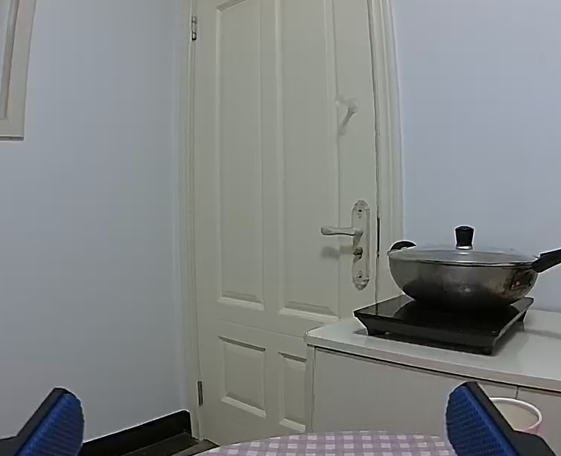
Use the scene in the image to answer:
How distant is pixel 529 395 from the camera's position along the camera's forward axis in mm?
564

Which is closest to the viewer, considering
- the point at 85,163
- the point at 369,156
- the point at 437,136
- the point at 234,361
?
the point at 437,136

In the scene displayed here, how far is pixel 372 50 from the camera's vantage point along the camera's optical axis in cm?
127.5

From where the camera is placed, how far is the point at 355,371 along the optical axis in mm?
766

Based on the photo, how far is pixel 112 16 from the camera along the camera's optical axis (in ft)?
5.390

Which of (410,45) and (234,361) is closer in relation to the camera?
(410,45)

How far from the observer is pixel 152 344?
1794 mm

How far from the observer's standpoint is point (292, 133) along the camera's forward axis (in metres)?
1.496

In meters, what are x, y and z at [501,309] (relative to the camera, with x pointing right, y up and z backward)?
(0.421, -0.148, -0.788)

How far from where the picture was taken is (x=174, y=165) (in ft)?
6.162

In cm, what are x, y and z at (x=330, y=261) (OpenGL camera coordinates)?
(15.3, -10.1, -140.6)

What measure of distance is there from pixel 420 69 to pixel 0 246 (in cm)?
143.7

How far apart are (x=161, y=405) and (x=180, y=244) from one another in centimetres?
70.4

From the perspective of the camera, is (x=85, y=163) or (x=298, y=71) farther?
(x=85, y=163)

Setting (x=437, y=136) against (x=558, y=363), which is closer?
(x=558, y=363)

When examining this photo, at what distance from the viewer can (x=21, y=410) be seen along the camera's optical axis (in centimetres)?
136.4

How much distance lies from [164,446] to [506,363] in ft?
5.238

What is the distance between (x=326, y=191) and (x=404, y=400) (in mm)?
816

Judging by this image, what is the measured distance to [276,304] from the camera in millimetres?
1560

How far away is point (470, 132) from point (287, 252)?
0.715 meters

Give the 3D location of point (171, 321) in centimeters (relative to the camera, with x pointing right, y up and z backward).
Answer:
(-45.8, -39.3, -186.6)

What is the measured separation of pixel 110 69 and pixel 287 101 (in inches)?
29.01

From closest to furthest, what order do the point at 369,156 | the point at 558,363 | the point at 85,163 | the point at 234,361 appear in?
the point at 558,363
the point at 369,156
the point at 85,163
the point at 234,361
